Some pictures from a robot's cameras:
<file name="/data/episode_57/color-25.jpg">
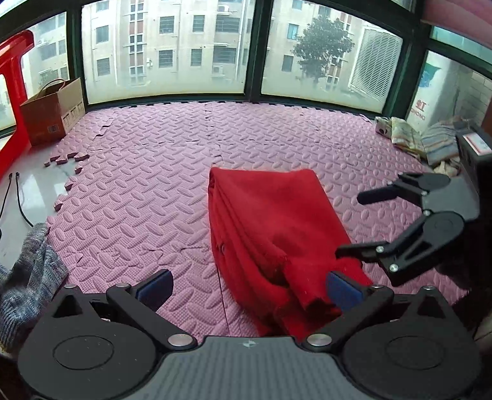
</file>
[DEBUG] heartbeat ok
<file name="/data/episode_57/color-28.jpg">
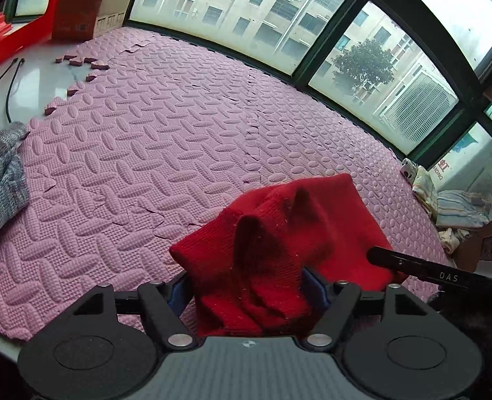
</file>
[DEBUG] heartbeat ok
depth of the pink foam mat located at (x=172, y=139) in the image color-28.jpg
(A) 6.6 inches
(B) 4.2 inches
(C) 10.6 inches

C

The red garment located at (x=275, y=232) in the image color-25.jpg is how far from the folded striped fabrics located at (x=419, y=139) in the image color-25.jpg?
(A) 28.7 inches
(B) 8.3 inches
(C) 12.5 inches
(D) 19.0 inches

A

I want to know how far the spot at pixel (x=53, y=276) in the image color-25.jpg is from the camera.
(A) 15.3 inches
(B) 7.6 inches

B

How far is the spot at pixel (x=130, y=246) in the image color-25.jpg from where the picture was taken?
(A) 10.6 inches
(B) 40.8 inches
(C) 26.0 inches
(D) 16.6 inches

A

